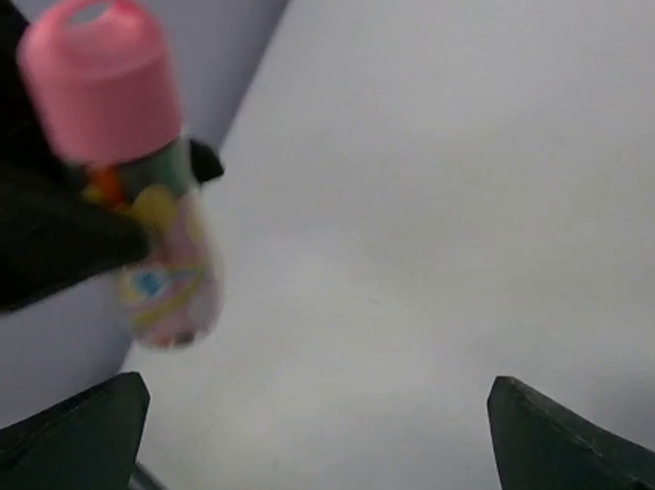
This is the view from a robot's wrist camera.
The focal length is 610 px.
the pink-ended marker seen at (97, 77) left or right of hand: left
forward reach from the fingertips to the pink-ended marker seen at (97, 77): 0.071m
